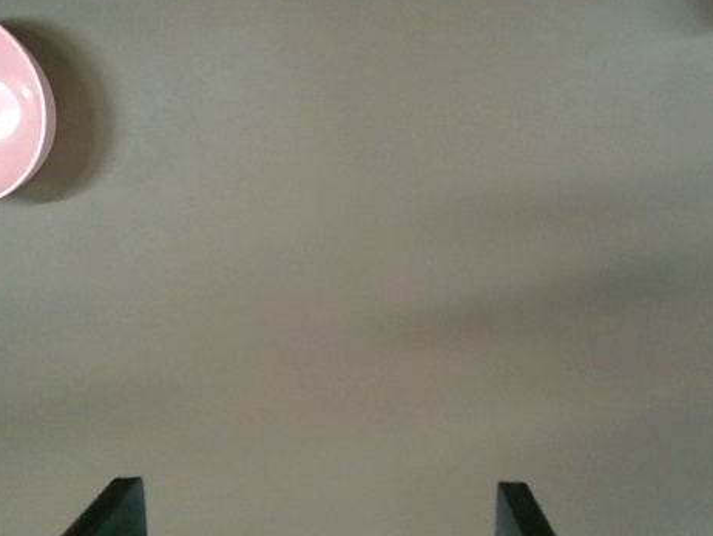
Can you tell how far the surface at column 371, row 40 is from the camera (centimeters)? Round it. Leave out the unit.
45
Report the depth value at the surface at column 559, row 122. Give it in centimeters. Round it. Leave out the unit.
47
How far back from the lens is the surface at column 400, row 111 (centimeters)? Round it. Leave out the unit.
47
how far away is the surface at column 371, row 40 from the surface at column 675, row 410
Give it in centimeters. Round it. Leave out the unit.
41
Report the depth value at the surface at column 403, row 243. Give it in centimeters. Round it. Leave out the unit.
49
